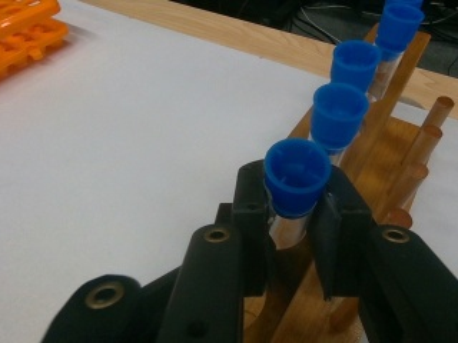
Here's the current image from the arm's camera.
1. Suppose the orange rack at <7, 30> gets nudged to the left in the picture; would it end up more centred?
No
2. Turn the image a quarter turn counterclockwise. Which of the blue-capped test tube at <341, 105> or the blue cap at <296, 160> would then be further left?
The blue-capped test tube
3. If the blue-capped test tube were pushed a little toward the right edge of the frame, would it get farther from the centre?
Yes
4. If the photo were rotated 90 degrees clockwise, which would be further right: the blue cap at <296, 160> or the blue-capped test tube?
The blue-capped test tube
